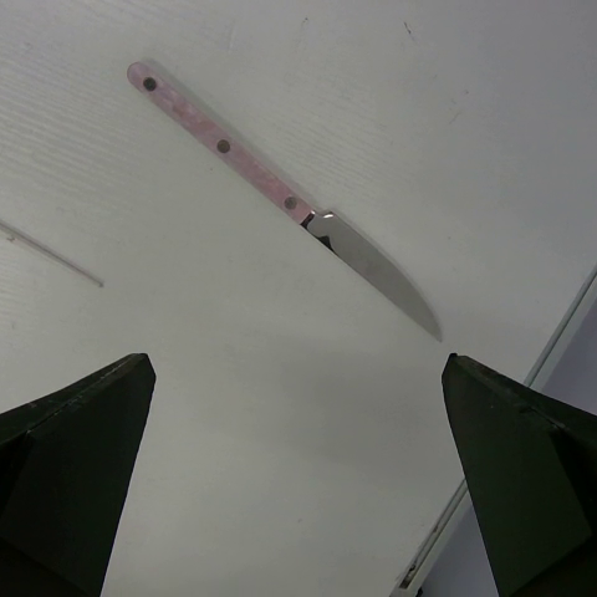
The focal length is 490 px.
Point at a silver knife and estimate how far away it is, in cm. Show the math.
Location: (327, 226)
Endpoints: (132, 65), (433, 315)
Size in the image = √((433 - 132)² + (315 - 65)²) = 391 px
Physical size ≈ 22.0 cm
Distance = focal length × physical size / size in the image = 490 × 22.0 / 391 = 27.6 cm
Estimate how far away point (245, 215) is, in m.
0.27
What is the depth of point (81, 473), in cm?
10.3
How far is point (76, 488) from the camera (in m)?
0.10
